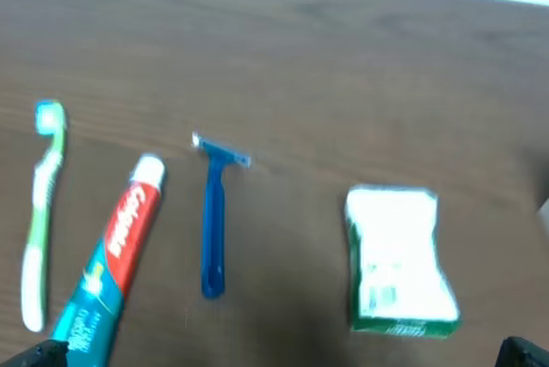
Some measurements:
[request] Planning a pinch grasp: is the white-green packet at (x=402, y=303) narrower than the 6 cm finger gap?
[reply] Yep
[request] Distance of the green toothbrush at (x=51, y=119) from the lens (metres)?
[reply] The depth is 0.329 m.
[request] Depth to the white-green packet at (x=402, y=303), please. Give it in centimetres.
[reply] That's 23.2 cm.
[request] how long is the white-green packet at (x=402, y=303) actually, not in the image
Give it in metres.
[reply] Approximately 0.090 m.
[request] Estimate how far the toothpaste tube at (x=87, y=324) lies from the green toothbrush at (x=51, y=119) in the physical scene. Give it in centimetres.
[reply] Best guess: 17.6 cm.
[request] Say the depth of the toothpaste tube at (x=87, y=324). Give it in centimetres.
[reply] It's about 22.8 cm away.
